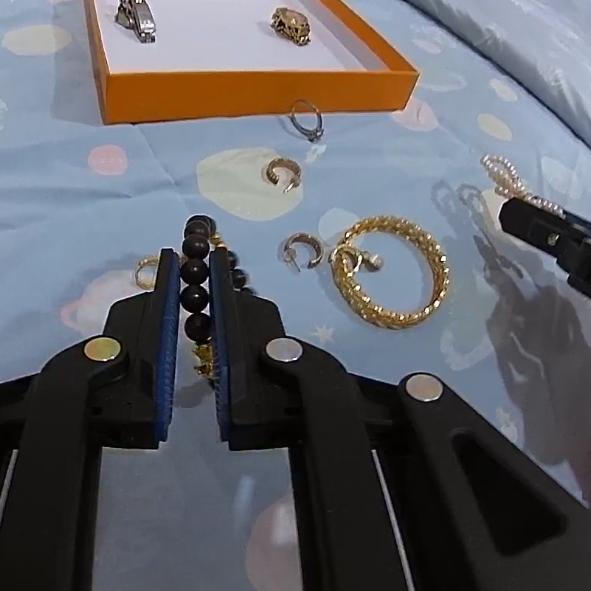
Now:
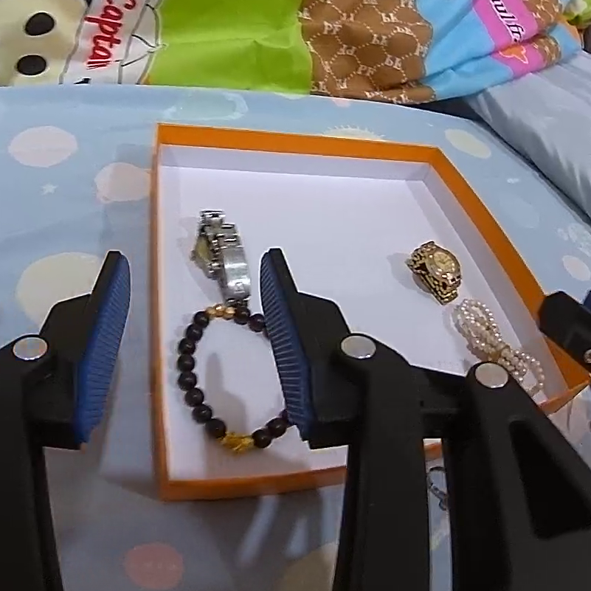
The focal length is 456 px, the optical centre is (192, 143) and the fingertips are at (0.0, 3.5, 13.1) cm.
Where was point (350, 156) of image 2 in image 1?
out of view
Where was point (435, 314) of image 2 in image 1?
[295, 54]
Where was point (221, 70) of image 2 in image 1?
out of view
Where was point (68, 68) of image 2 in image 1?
out of view
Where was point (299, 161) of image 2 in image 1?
out of view
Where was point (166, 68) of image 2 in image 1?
out of view
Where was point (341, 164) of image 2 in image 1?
out of view
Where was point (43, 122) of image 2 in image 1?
out of view
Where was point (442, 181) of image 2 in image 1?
out of view
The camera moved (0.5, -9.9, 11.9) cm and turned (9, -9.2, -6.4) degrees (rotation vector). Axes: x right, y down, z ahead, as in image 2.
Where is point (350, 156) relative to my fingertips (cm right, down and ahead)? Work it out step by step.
Match in image 1: out of view, so can't triangulate
Estimated depth ≈ 29.5 cm
Right of the camera ≈ 10.7 cm
Down from the camera ≈ 0.8 cm
From the fingertips = (right, down, depth) - fingertips = (10.7, 0.8, 29.5) - (0.0, 3.5, 13.1) = (10.7, -2.7, 16.4) cm
If I closed now, would that point be between the fingertips? no
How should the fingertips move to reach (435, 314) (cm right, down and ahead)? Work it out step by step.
Match in image 1: (295, 54)
Lens distortion: too large to triangulate
Estimated depth ≈ 20.7 cm
Right of the camera ≈ 13.1 cm
Down from the camera ≈ 9.2 cm
From the fingertips = (right, down, depth) - fingertips = (13.1, 9.2, 20.7) - (0.0, 3.5, 13.1) = (13.1, 5.7, 7.6) cm
If I closed now, would that point be between the fingertips? no
